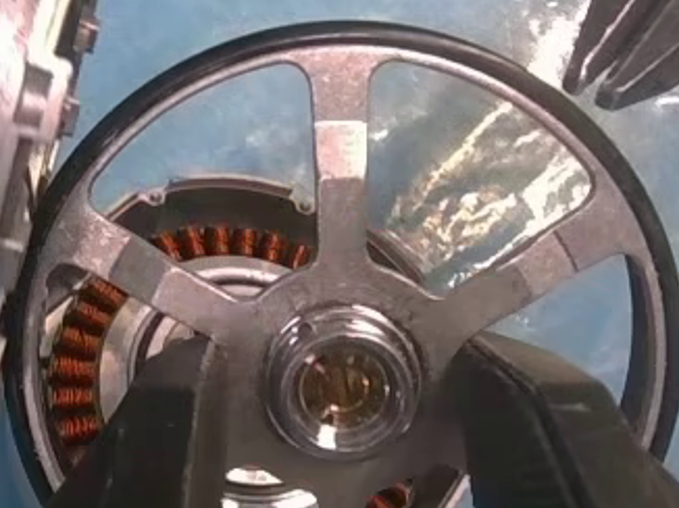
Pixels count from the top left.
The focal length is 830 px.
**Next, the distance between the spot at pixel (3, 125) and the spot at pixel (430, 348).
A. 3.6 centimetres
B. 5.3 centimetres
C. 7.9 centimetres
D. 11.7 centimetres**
B.

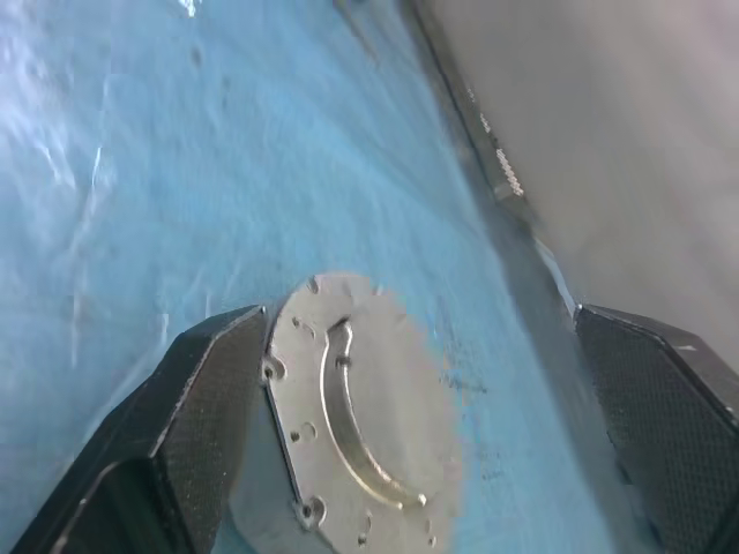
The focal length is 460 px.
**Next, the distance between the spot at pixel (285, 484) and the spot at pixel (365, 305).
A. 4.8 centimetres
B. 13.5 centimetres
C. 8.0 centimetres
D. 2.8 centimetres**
C.

